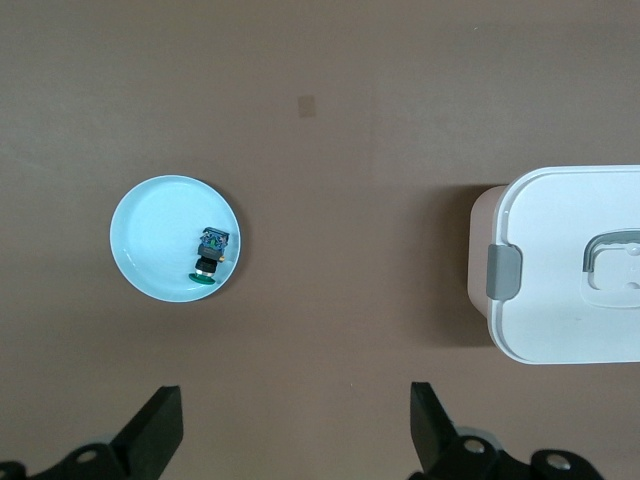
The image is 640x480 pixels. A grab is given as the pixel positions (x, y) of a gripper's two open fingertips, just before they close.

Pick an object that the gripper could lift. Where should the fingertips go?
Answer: [[190, 265], [208, 300]]

